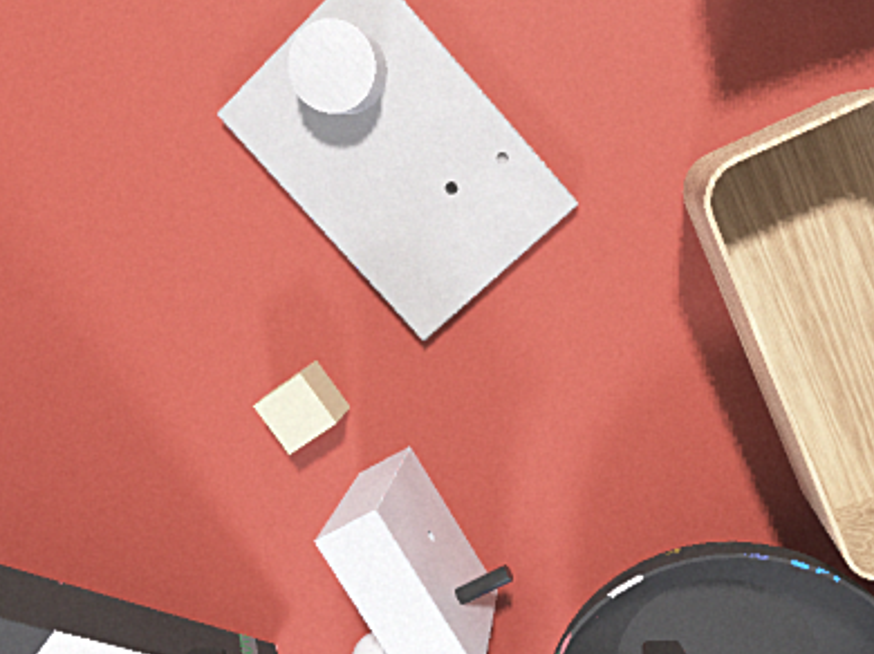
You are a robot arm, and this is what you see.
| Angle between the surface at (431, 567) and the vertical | 0 deg |
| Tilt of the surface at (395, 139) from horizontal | 0 deg |
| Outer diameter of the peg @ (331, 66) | 3.2 cm |
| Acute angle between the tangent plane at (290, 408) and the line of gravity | 90 deg |
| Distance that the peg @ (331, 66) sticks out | 2.2 cm |
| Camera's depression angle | 76 deg |
